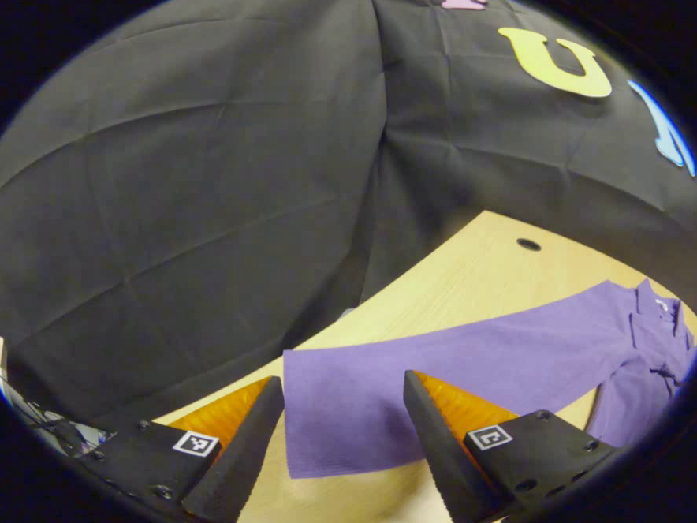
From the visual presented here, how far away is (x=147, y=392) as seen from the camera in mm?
523

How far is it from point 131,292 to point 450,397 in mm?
711

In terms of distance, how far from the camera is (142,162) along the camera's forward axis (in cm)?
40.1

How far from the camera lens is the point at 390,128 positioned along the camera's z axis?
85.8 centimetres

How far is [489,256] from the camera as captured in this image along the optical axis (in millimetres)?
385

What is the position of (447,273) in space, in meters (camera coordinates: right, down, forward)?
(0.142, 0.019, 0.341)

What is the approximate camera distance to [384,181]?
965 mm

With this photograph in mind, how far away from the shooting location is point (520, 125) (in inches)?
19.66

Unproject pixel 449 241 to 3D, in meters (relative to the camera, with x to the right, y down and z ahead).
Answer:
(0.186, -0.042, 0.436)

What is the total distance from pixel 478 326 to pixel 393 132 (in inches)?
35.31

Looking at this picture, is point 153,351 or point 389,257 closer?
point 153,351

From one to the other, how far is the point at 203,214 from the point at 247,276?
246mm

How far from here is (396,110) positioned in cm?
79.8

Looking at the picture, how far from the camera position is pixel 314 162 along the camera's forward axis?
726 millimetres

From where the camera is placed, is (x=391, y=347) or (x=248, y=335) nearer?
(x=391, y=347)

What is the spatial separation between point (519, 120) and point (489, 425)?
2.702 feet

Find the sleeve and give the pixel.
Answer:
[626, 405]

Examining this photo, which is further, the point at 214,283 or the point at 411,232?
the point at 411,232
